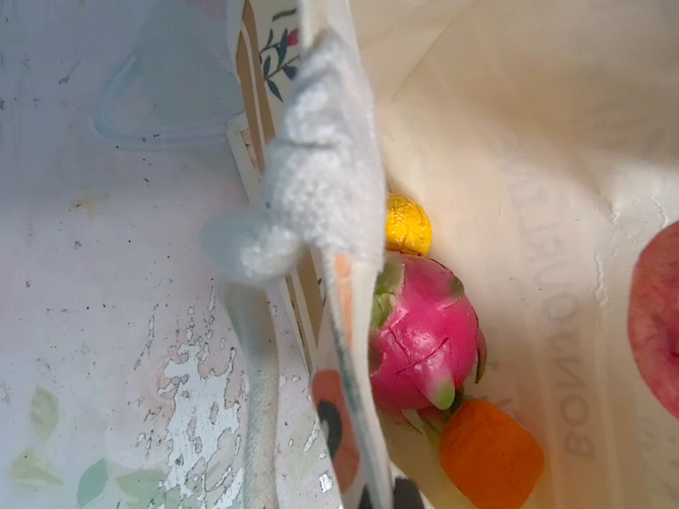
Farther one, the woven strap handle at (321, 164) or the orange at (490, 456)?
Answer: The orange
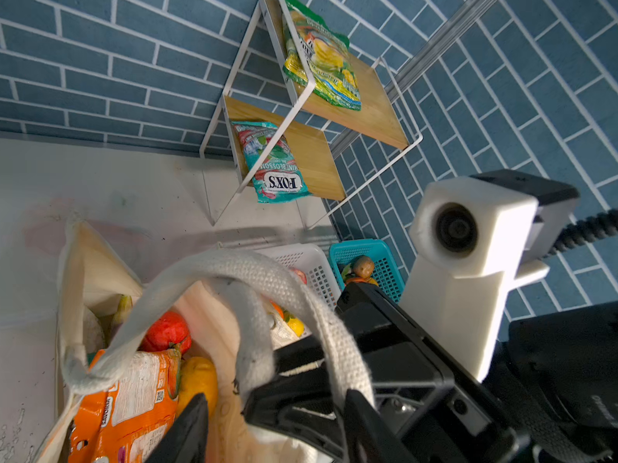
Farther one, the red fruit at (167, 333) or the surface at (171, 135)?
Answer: The surface at (171, 135)
